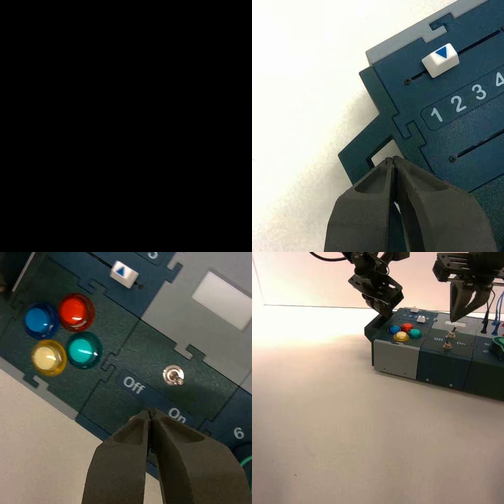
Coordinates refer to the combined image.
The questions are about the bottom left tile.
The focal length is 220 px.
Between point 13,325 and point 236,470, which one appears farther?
point 13,325

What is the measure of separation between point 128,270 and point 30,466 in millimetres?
296

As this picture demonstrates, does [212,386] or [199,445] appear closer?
[199,445]

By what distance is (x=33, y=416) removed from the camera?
316 mm

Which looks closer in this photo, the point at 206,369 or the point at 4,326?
the point at 206,369

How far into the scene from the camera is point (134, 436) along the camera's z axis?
0.095 meters

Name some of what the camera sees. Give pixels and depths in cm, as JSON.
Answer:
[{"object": "unlabelled switch", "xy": [173, 375], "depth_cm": 19.0}]

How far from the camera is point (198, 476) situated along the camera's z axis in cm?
6.9

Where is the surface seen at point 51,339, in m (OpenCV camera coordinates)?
(-0.067, -0.036, 0.206)

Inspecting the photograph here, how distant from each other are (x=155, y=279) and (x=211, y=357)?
80mm

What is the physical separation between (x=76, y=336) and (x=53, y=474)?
0.224 m

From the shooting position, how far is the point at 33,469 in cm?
32.7

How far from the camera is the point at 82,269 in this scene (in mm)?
194

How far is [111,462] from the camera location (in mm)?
74

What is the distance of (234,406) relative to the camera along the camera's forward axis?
0.185 metres

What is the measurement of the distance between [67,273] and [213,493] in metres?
0.197

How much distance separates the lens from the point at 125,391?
20.0 cm

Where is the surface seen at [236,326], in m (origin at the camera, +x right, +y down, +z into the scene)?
(0.091, -0.042, 0.178)
